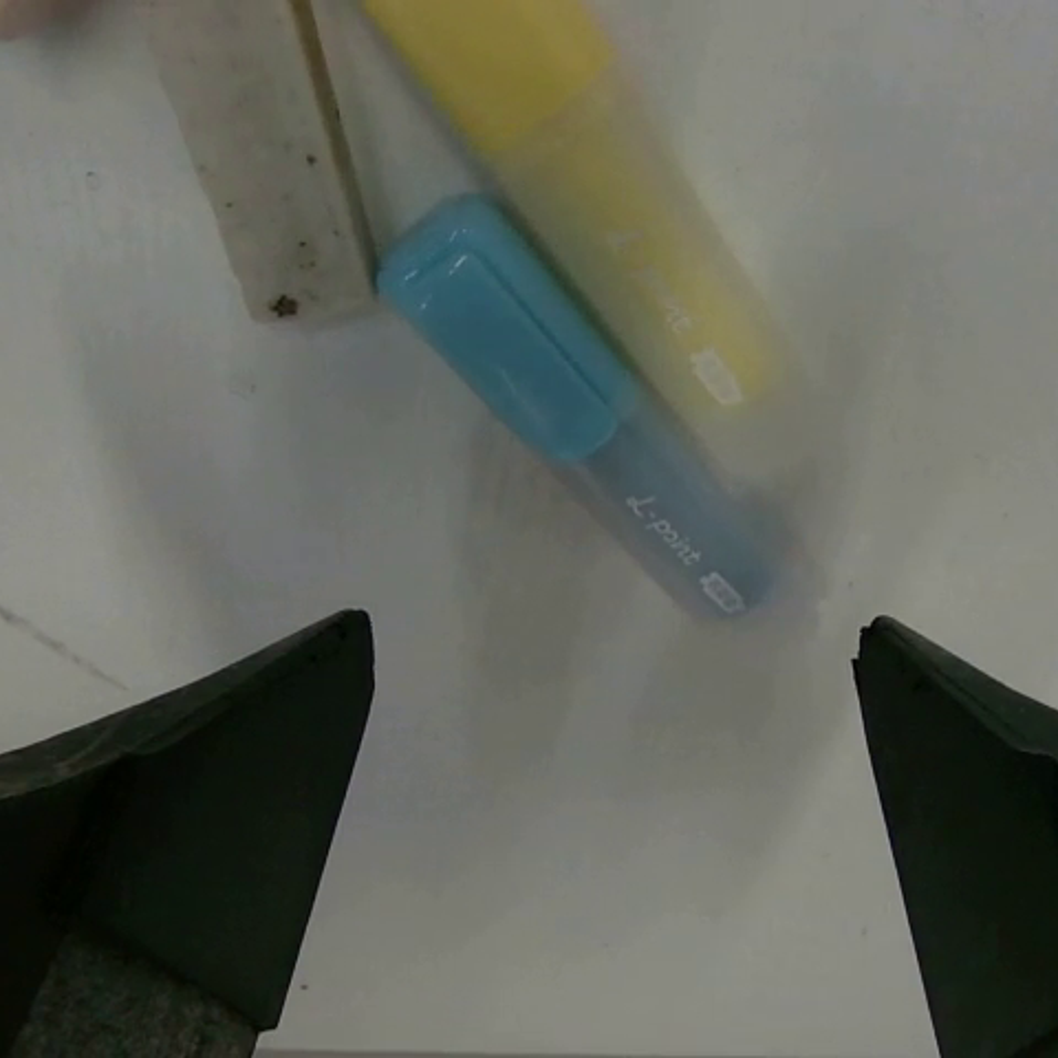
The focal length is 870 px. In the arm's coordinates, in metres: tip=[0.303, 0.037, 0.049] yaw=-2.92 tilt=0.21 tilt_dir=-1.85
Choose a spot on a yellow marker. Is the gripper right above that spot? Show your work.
Yellow marker: at (521, 71)
Spot straight below the gripper: (600, 515)
Gap right in the picture ≈ -0.009 m
Gap up in the picture ≈ 0.083 m
Picture right, in the arm's axes = (cos(yaw), sin(yaw)) = (cos(-2.92), sin(-2.92)) = (-0.976, -0.220)
Picture up, in the arm's axes = (-sin(yaw), cos(yaw)) = (0.220, -0.976)
Move = gap right × picture right + gap up × picture up = -0.009 × (-0.976, -0.220) + 0.083 × (0.220, -0.976) = (0.027, -0.079) m
New position = tip + move = (0.303, 0.037) + (0.027, -0.079) = (0.330, -0.042) m
Length of the move = √(0.027² + (-0.079)²) = 0.083 m
Lined up (within 0.02 m)? 0.083 ≥ 0.02, so no
